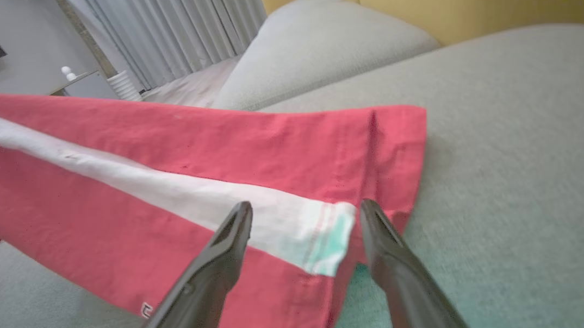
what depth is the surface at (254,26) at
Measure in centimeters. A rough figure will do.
336
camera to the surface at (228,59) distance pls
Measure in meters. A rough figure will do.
3.50
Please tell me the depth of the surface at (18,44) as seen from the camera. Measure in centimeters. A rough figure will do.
234
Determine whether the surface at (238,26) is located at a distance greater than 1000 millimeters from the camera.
Yes
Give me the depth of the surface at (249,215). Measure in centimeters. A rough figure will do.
10
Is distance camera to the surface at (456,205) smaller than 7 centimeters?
No
